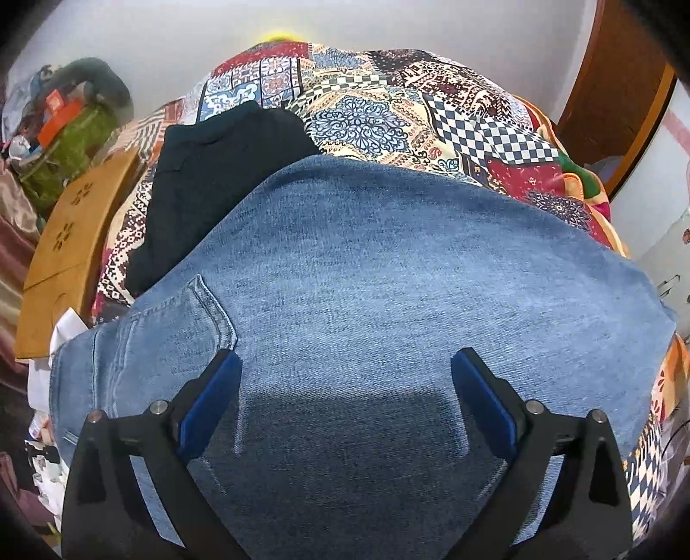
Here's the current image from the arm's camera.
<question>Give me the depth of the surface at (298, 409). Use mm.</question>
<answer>99</answer>
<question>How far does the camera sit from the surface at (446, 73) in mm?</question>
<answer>390</answer>
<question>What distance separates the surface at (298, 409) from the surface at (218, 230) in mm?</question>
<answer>133</answer>
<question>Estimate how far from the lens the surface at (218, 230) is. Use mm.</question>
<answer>170</answer>
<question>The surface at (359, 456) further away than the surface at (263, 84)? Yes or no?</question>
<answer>no</answer>
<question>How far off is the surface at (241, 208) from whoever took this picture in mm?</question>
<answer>168</answer>
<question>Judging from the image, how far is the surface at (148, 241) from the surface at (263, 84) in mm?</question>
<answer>400</answer>
